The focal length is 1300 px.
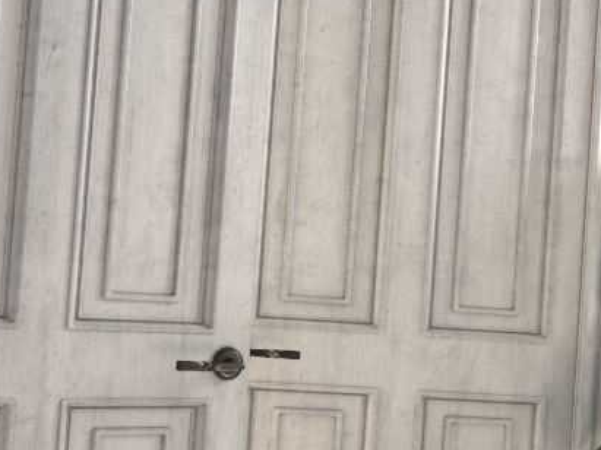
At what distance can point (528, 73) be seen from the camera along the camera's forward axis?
12.2 ft

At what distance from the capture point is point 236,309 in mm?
3125

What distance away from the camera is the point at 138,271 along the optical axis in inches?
118

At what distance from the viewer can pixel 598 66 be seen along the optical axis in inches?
147

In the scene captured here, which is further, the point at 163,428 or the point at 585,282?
the point at 585,282

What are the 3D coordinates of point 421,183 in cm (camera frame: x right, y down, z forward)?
(34, -12, 365)

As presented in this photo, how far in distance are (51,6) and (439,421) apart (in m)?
1.62

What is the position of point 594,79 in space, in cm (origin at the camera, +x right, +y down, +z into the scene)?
(84, -42, 372)

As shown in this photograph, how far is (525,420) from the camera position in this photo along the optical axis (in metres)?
3.71

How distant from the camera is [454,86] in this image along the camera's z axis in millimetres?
3684

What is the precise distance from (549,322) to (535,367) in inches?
5.3

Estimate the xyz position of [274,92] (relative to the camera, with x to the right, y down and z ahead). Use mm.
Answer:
(-73, -368, 3597)

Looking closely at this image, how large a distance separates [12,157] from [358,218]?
3.74 feet

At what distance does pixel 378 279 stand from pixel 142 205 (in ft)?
2.89

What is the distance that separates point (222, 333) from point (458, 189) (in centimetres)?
93

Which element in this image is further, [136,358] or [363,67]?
[363,67]

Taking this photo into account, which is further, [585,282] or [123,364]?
[585,282]

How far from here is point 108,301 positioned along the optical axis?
9.73ft

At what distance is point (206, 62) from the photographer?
122 inches

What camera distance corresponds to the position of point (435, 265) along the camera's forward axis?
12.0ft

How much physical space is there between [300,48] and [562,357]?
3.77 feet
